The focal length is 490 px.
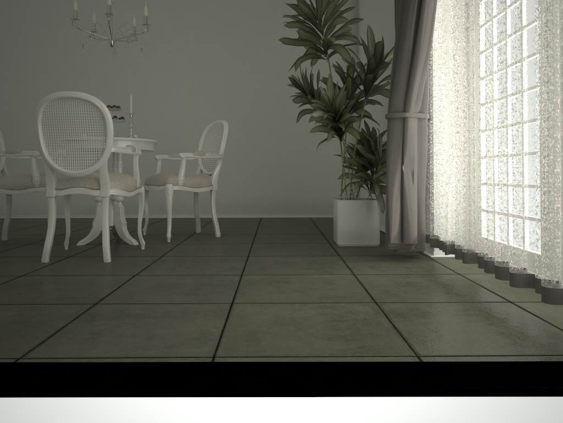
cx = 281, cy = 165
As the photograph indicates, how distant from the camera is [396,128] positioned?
310 centimetres

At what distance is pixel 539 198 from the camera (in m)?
1.84

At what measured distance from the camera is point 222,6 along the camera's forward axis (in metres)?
6.29

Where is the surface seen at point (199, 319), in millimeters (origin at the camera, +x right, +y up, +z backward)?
(-312, -586, -1855)

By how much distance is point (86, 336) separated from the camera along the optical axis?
165cm

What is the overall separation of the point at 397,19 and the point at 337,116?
80cm

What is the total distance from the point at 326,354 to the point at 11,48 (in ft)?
20.8

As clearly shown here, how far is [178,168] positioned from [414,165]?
12.6 ft

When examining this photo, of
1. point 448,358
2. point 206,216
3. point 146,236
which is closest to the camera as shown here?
point 448,358

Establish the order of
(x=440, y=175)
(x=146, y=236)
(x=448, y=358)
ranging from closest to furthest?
(x=448, y=358) → (x=440, y=175) → (x=146, y=236)

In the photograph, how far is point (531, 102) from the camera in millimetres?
1927

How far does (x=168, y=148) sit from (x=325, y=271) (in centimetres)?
398

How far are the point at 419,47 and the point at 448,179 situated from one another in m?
0.79

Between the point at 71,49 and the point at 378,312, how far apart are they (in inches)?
225

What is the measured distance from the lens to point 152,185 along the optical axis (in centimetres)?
416

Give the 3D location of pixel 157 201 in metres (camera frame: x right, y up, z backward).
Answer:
(-1.59, -0.46, -6.24)

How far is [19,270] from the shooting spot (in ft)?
9.18

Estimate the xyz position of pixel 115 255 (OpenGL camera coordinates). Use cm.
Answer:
(-113, -61, -331)

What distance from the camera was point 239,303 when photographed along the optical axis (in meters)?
2.07

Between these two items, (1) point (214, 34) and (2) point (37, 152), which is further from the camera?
(1) point (214, 34)

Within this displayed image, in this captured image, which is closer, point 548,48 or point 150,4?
point 548,48

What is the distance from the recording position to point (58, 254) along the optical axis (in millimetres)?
3356
